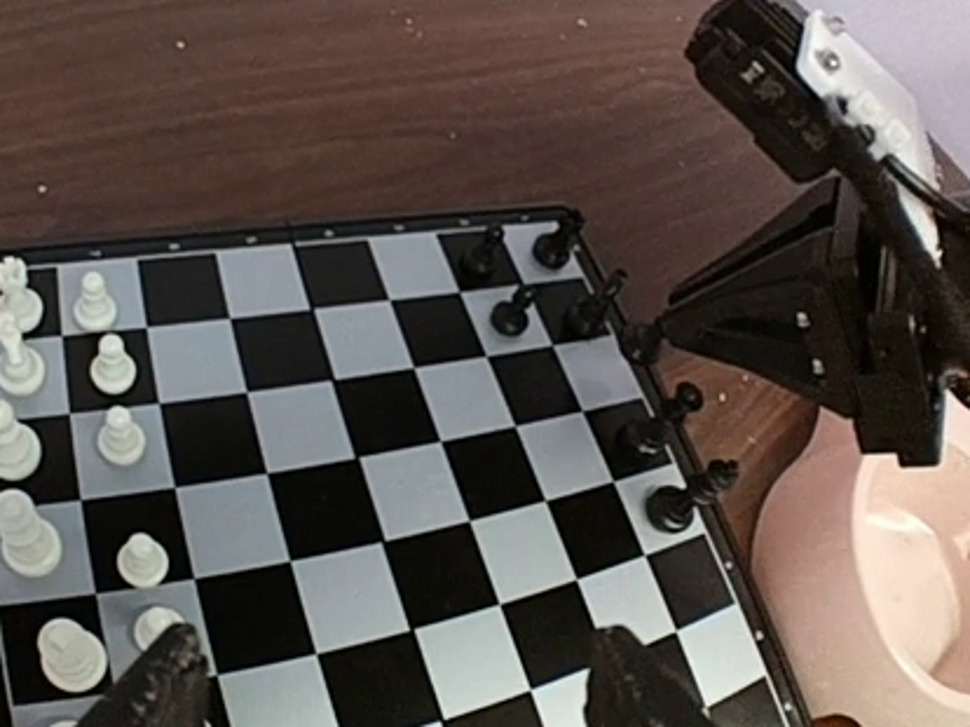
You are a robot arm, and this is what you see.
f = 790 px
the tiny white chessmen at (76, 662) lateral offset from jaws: 0.093 m to the left.
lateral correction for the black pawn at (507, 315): 0.043 m to the right.
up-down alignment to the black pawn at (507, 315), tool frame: 0.065 m down.
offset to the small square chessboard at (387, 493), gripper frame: 0.004 m to the left / 0.096 m down / 0.143 m forward.
